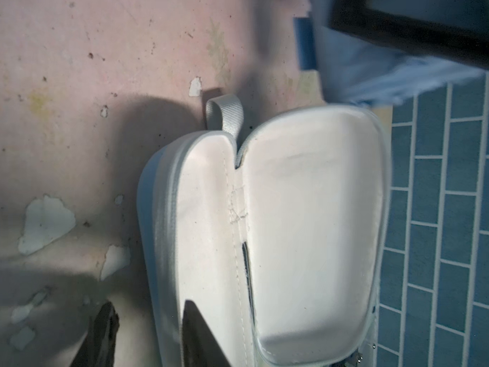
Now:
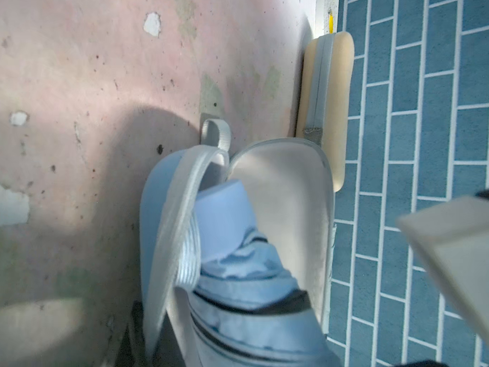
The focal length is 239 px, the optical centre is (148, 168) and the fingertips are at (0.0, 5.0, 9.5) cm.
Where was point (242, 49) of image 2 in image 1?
[273, 64]
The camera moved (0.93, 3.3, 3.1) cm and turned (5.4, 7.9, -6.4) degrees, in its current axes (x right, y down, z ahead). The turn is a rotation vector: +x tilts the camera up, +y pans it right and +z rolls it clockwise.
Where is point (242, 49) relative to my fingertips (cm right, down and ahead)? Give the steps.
In image 1: (273, 64)
Lens distortion: small
Without the rotation = (273, 64) rotated by (-5.4, -7.9, 6.4) degrees = (239, 106)
Parallax in y = 106 - 49 = 57 px
Pixels from centre = 106 - 168 = -62 px
Depth = (focal length · move down - pixels from centre · move ahead) / parallax = (239 · 3.3 - (-62) · 3.1) / 57 = (788.7 - (-192.2)) / 57 = 980.9 / 57 = 17.2 cm
Right of the camera ≈ 6.8 cm
Down from the camera ≈ -8.0 cm
Offset = (right, down, depth) - fingertips = (6.8, -8.0, 17.2) - (0.0, 5.0, 9.5) = (6.8, -13.0, 7.7) cm
Between the fingers? no
